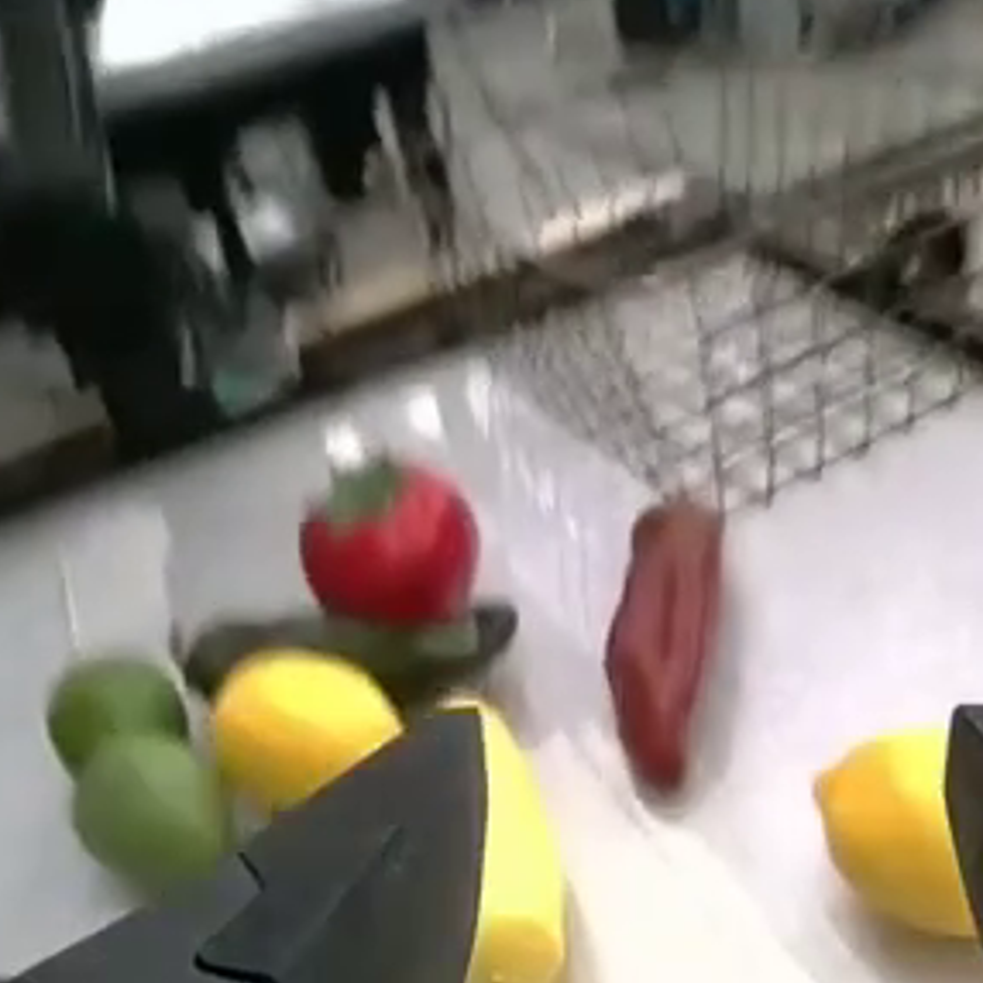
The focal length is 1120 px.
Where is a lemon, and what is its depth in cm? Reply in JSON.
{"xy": [898, 830], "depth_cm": 27.5}
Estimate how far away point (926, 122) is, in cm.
332.5
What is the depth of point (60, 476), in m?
0.632
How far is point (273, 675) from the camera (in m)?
0.369
